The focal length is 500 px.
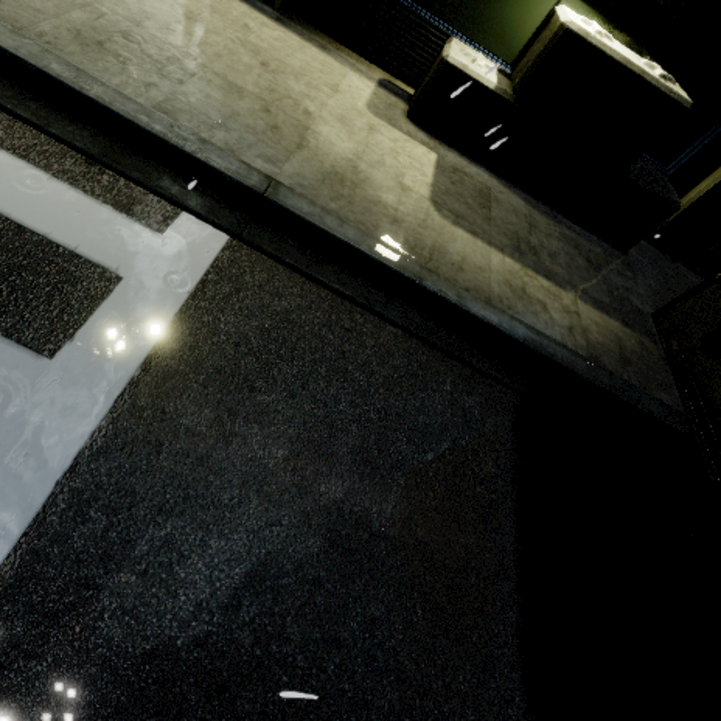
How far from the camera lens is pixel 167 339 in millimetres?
3388

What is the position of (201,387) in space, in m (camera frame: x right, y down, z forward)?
(-1.09, 0.17, 3.33)

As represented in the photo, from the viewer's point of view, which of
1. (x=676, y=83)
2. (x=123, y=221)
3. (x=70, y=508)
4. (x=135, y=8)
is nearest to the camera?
(x=70, y=508)

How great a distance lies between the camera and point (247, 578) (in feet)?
9.42

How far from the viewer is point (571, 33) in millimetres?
5775

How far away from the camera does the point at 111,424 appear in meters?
2.91

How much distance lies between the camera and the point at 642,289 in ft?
23.9

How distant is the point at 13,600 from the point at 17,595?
2 centimetres

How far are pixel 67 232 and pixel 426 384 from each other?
3.12m

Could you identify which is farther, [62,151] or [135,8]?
[135,8]

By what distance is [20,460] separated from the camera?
8.45 ft

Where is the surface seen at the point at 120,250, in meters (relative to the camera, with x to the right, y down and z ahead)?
(-1.83, -0.84, 3.58)

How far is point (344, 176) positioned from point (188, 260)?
2145mm

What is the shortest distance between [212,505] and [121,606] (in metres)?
0.66

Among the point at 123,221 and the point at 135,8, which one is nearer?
the point at 123,221

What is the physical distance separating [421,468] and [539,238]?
4.12 metres

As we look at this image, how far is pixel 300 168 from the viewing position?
486cm

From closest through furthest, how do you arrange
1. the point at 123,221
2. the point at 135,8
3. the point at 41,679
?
the point at 41,679, the point at 123,221, the point at 135,8

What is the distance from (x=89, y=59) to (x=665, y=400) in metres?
6.84

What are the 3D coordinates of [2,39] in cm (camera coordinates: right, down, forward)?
(-304, -272, 374)

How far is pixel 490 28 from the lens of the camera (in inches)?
274

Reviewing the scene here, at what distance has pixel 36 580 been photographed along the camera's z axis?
237cm
